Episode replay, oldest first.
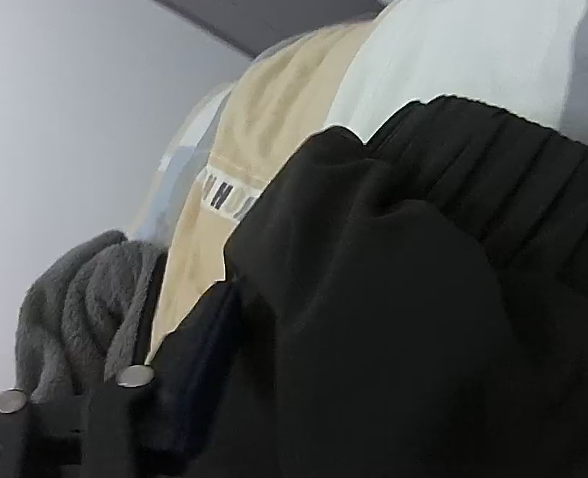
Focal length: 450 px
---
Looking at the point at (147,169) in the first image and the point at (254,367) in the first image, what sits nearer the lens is the point at (254,367) in the first image.
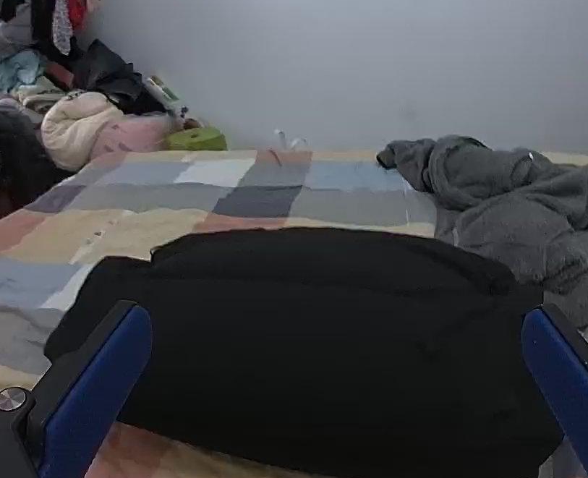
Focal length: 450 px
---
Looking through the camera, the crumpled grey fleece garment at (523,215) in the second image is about 66 cm away.
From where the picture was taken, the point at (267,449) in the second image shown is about 39 cm away.
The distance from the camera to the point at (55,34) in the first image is 136 cm.
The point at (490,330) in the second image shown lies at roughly 38 cm from the camera.
